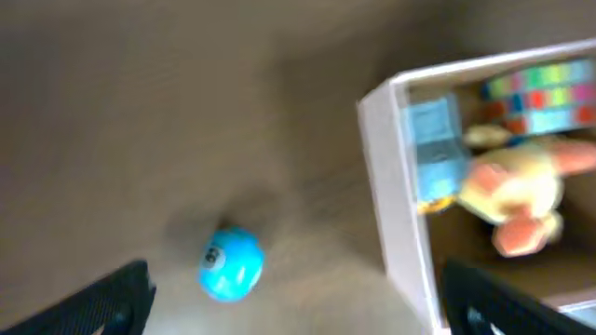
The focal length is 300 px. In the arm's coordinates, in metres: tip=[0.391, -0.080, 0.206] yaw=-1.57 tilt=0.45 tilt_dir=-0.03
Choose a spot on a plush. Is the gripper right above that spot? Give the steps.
Plush: at (512, 186)
Spot straight below the gripper: (295, 199)
Gap right in the image ~ 0.168 m
Gap up in the image ~ 0.019 m
Image right, in the arm's axes = (cos(yaw), sin(yaw)) = (cos(-1.57), sin(-1.57)) = (0.001, -1.000)
Image up, in the arm's axes = (-sin(yaw), cos(yaw)) = (1.000, 0.001)
Move = gap right * image right + gap up * image up = 0.168 * (0.001, -1.000) + 0.019 * (1.000, 0.001) = (0.019, -0.168) m
Goal = tip + move = (0.391, -0.080) + (0.019, -0.168) = (0.410, -0.248) m
Length of the move = sqrt(0.019**2 + (-0.168)**2) = 0.169 m
Lined up (within 0.02 m)? 0.169 >= 0.02, so no
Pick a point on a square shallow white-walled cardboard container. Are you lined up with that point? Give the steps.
Square shallow white-walled cardboard container: at (553, 274)
Spot straight below the gripper: (295, 199)
Gap right in the image ~ 0.219 m
Gap up in the image ~ -0.057 m
Image right, in the arm's axes = (cos(yaw), sin(yaw)) = (cos(-1.57), sin(-1.57)) = (0.001, -1.000)
Image up, in the arm's axes = (-sin(yaw), cos(yaw)) = (1.000, 0.001)
Move = gap right * image right + gap up * image up = 0.219 * (0.001, -1.000) + (-0.057) * (1.000, 0.001) = (-0.057, -0.219) m
Goal = tip + move = (0.391, -0.080) + (-0.057, -0.219) = (0.334, -0.299) m
Length of the move = sqrt((-0.057)**2 + (-0.219)**2) = 0.226 m
Lined up (within 0.02 m)? 0.226 >= 0.02, so no
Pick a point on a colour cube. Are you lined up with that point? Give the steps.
Colour cube: at (538, 97)
Spot straight below the gripper: (295, 199)
Gap right in the image ~ 0.206 m
Gap up in the image ~ 0.094 m
Image right, in the arm's axes = (cos(yaw), sin(yaw)) = (cos(-1.57), sin(-1.57)) = (0.001, -1.000)
Image up, in the arm's axes = (-sin(yaw), cos(yaw)) = (1.000, 0.001)
Move = gap right * image right + gap up * image up = 0.206 * (0.001, -1.000) + 0.094 * (1.000, 0.001) = (0.094, -0.206) m
Goal = tip + move = (0.391, -0.080) + (0.094, -0.206) = (0.485, -0.286) m
Length of the move = sqrt(0.094**2 + (-0.206)**2) = 0.226 m
Lined up (within 0.02 m)? 0.226 >= 0.02, so no
